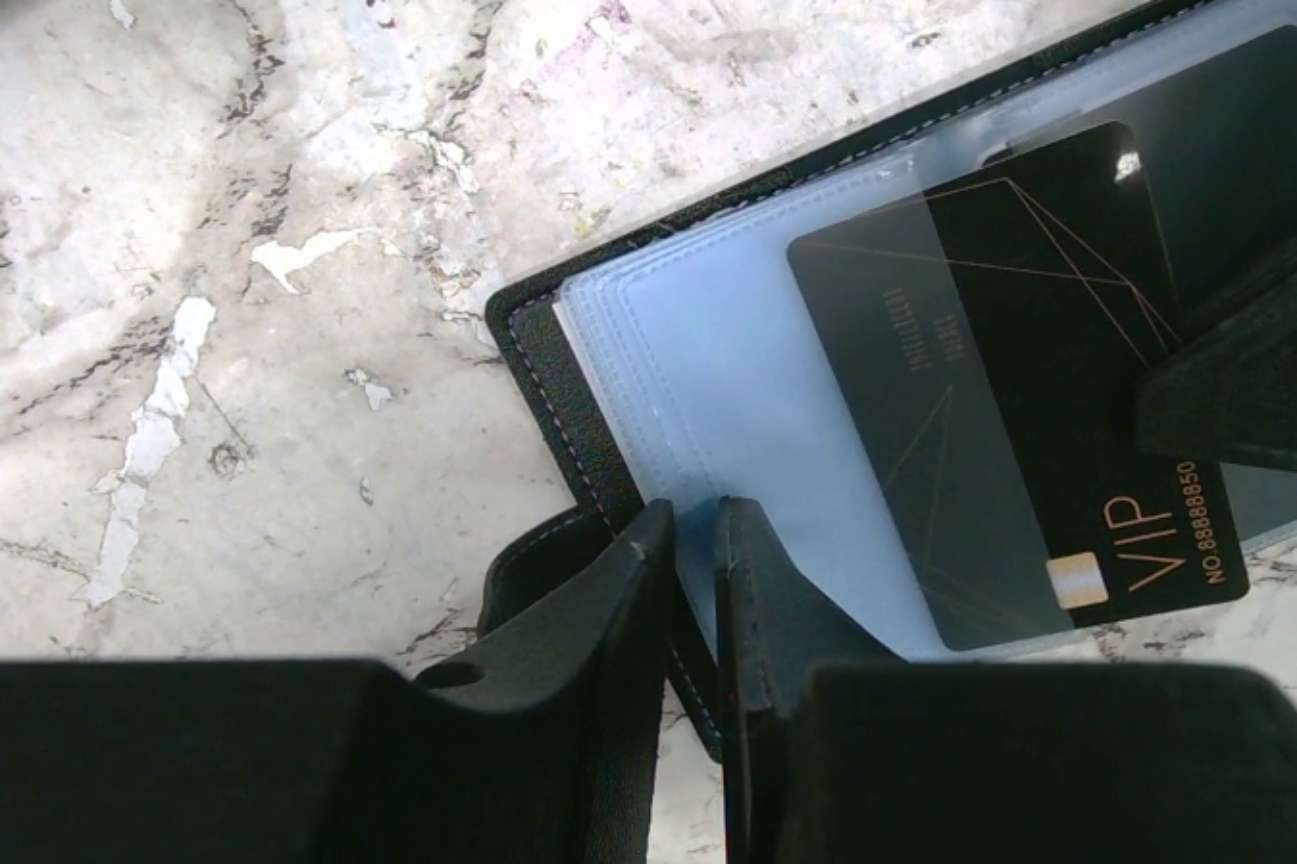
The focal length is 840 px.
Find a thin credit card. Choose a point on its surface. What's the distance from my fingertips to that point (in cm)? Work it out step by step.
Where the fingertips would meet: at (696, 516), depth ≈ 14.9 cm
Thin credit card: at (986, 291), depth ≈ 13.8 cm
Ahead = object depth − fingertip depth = 13.8 − 14.9 = -1.1 cm
Right of the fingertips ≈ 4.8 cm
Down from the fingertips ≈ -3.8 cm
Straight-line distance = √(ahead² + right² + down²) = √((-1.1)² + 4.8² + (-3.8)²) = 6.2 cm
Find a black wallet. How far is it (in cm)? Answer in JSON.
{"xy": [545, 557], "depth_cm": 15.5}
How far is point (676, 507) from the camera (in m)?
0.151
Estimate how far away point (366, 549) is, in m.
0.156
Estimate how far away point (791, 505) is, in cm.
15.1
